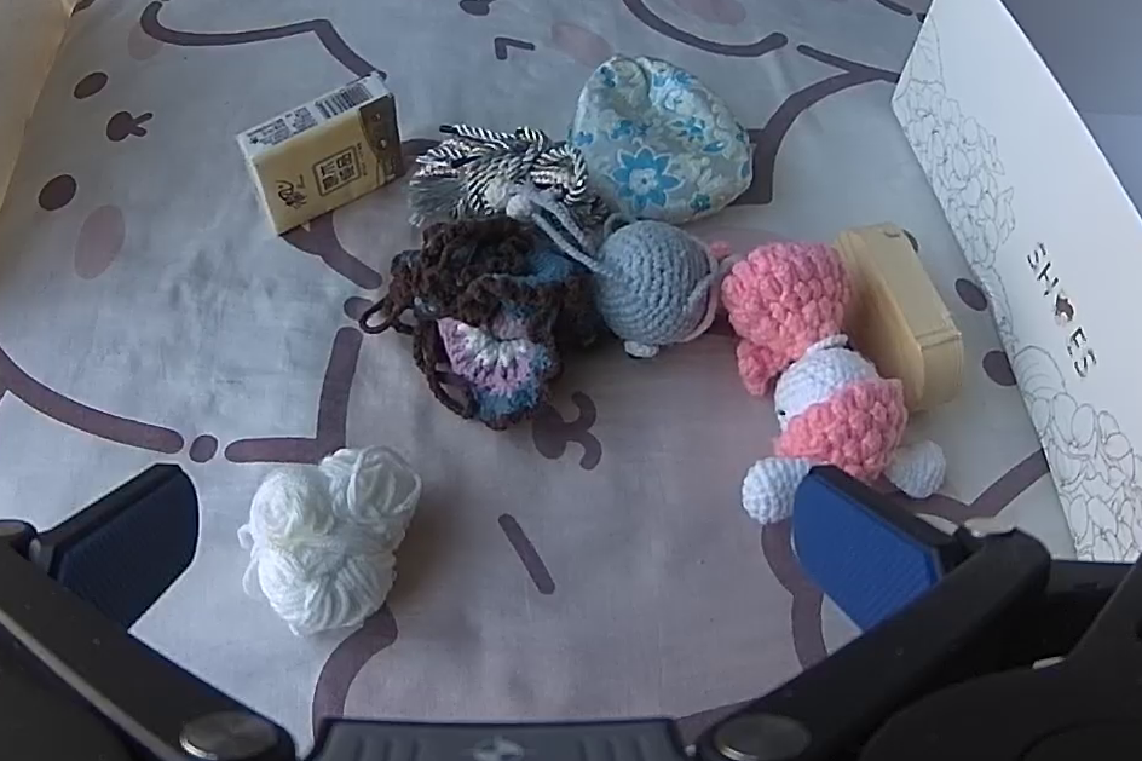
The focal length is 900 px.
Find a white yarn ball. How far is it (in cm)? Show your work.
Pixel: (329, 531)
Edges: (249, 510), (396, 559)
Size in the image = sqrt((396 - 249)^2 + (559 - 510)^2) = 155 px
Physical size ≈ 5.6 cm
Distance from the camera = focal length * physical size / size in the image = 900 * 5.6 / 155 = 32.5 cm
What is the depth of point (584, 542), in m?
0.339
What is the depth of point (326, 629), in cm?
30.0
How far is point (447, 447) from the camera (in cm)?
36.5
